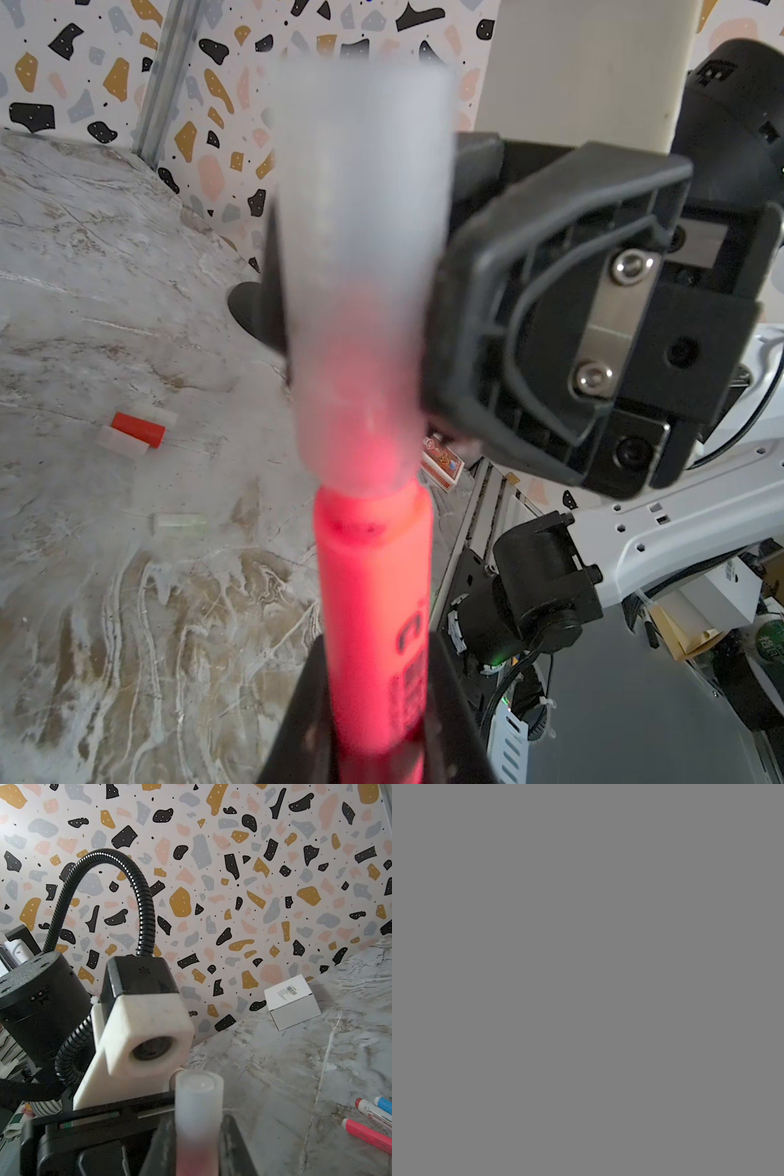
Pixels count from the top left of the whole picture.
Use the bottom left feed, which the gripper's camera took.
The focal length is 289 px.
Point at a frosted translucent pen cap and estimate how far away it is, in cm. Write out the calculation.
Position in the image: (198, 1111)
Edge pixels: (177, 1141), (218, 1142)
Size in the image = √((218 − 177)² + (1142 − 1141)²) = 41 px
Actual size ≈ 1.2 cm
Distance = focal length × actual size / size in the image = 289 × 1.2 / 41 = 8.5 cm
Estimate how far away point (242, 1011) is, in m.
0.782
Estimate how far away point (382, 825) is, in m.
0.688
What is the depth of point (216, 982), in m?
0.756
